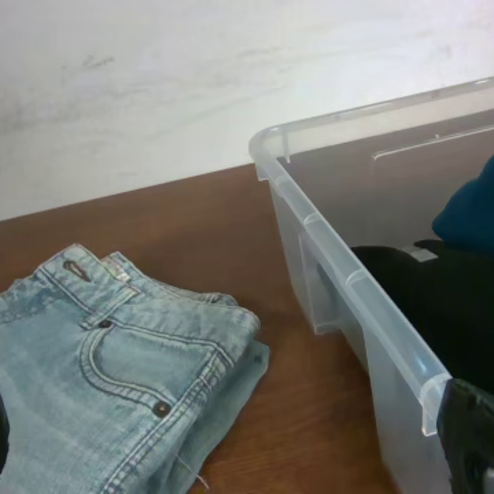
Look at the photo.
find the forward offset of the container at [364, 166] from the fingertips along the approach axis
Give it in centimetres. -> 28.1
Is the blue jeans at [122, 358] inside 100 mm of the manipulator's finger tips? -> no
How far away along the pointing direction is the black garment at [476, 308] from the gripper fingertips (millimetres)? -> 135
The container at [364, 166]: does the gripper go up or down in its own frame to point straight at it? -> down
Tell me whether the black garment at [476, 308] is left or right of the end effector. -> right
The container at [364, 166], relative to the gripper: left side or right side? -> right
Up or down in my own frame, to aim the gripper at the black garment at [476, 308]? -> down
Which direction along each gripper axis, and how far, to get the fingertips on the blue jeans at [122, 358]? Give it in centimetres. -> 7.0 to the left, 12.7 down, 16.6 forward
